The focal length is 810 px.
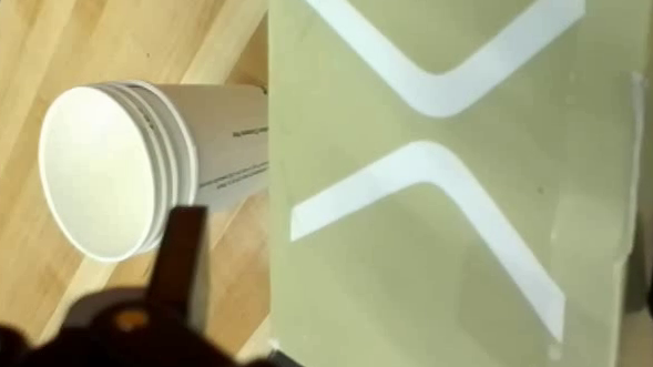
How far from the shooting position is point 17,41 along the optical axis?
0.570 metres

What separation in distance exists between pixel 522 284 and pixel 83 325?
0.353 ft

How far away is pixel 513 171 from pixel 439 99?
0.024m

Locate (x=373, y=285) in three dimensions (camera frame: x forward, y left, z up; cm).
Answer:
(21.6, -1.2, -2.7)

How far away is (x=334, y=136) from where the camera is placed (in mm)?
214

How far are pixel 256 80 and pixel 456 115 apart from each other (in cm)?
26.1

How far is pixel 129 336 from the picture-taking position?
10.8 cm

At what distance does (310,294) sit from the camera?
233 mm

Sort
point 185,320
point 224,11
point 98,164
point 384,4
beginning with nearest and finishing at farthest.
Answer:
point 185,320 → point 384,4 → point 98,164 → point 224,11

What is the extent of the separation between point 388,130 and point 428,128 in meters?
0.012

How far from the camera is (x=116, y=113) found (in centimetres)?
34.1

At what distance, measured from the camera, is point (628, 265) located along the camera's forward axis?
0.171 meters

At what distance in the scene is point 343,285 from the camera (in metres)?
0.223

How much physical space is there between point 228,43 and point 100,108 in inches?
4.69

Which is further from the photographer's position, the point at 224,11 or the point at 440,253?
the point at 224,11

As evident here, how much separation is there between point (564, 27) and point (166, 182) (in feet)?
0.694

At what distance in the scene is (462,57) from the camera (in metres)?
0.185

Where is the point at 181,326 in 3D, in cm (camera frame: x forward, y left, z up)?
(11.2, 2.0, -2.0)

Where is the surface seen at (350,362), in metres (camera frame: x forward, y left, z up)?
(0.228, -0.007, -0.049)

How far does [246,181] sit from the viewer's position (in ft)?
1.293

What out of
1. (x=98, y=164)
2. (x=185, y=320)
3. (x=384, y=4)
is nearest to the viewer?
(x=185, y=320)

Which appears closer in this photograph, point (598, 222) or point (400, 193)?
point (598, 222)

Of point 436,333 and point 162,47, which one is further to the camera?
point 162,47
